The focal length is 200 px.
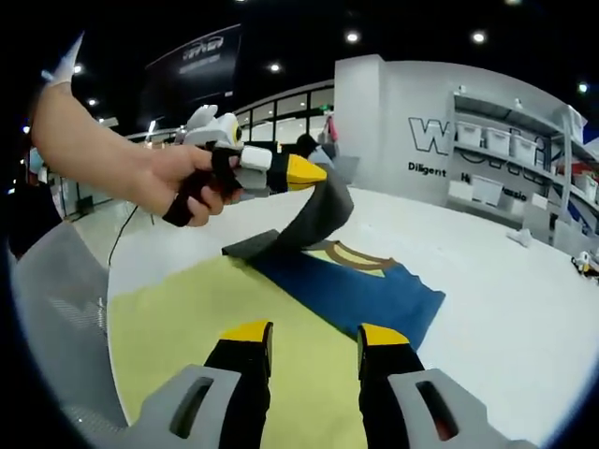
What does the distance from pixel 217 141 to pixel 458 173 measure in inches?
103.84

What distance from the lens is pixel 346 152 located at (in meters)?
2.547

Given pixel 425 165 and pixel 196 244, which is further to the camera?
pixel 425 165

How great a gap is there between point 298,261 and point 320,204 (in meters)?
0.132

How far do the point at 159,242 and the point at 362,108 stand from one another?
2693 millimetres

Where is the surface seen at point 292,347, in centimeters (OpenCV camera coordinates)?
(-1.9, 11.7, 18.1)

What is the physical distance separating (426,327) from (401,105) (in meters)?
2.818

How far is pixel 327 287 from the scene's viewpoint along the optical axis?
27.3 centimetres

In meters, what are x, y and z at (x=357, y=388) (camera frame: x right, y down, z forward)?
(0.041, 0.137, 0.134)

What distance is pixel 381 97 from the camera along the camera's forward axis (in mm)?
2033

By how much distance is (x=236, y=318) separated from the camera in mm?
212

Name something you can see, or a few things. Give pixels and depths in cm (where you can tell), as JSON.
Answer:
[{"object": "blue garment", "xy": [356, 290], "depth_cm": 26.6}, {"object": "pale yellow template", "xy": [177, 326], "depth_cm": 18.1}, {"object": "brown collar", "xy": [360, 257], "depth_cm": 35.6}, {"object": "white table", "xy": [505, 318]}]

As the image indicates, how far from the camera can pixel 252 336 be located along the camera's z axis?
86 millimetres

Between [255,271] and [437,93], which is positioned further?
[437,93]

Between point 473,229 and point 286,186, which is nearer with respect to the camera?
point 286,186

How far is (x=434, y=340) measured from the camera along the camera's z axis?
17.3 cm

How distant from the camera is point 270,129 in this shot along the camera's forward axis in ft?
13.987

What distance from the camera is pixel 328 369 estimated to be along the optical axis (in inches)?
6.16
